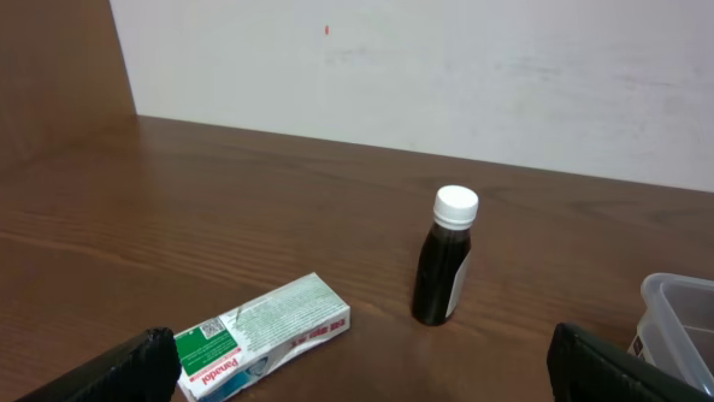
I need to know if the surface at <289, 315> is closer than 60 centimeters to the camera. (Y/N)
Y
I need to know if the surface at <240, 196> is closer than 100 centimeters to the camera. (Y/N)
Y
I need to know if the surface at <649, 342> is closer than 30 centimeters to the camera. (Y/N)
Y
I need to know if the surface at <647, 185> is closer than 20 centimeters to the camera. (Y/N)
N
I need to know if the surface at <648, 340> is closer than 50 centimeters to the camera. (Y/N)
Y
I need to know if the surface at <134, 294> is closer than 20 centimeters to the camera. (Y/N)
N
